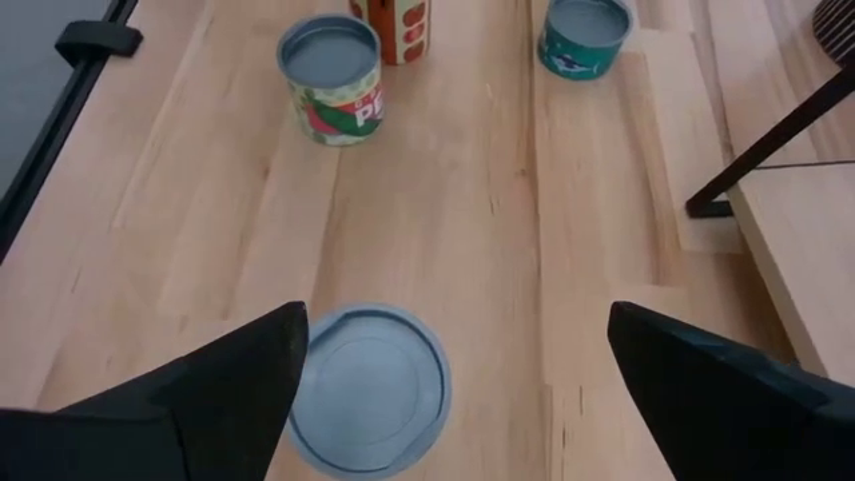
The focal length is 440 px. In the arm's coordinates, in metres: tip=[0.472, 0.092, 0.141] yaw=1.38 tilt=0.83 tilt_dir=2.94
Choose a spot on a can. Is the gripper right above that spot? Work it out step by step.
Can: at (327, 52)
Going straight down, the gripper lands at: (451, 369)
Error right in the picture ~ -0.072 m
Error up in the picture ~ 0.198 m
Picture right, in the arm's axes = (cos(yaw), sin(yaw)) = (cos(1.38), sin(1.38)) = (0.190, 0.982)
Picture up, in the arm's axes = (-sin(yaw), cos(yaw)) = (-0.982, 0.190)
Move = error right * picture right + error up * picture up = -0.072 * (0.190, 0.982) + 0.198 * (-0.982, 0.190) = (-0.208, -0.033) m
Target = tip + move = (0.472, 0.092) + (-0.208, -0.033) = (0.264, 0.059) m
Length of the move = sqrt((-0.208)**2 + (-0.033)**2) = 0.211 m
Lined up (within 0.02 m)? 0.211 >= 0.02, so no
